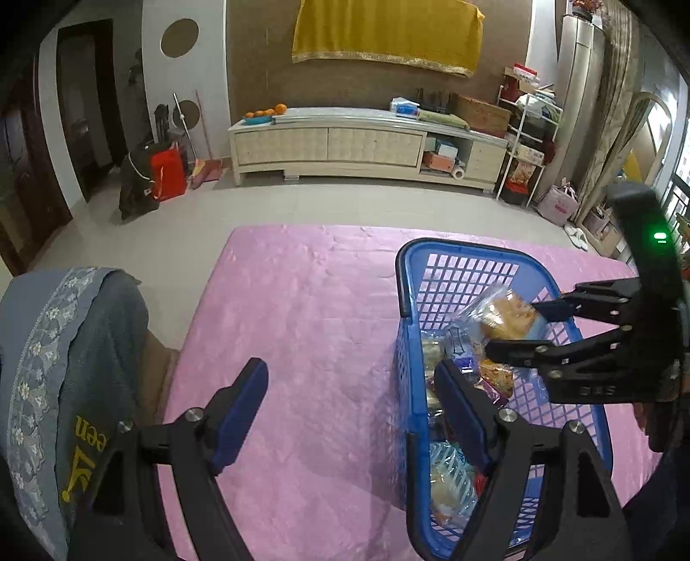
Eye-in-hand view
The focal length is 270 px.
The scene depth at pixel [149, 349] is 48.0 centimeters.
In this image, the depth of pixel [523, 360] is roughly 13.7 centimeters.
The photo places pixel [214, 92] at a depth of 121.7 centimeters.
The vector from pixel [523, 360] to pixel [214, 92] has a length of 199.9 centimeters.
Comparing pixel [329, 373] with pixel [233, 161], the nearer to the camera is pixel [329, 373].
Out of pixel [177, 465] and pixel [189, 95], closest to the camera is pixel [177, 465].
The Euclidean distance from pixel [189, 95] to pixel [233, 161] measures 68.4 centimeters.
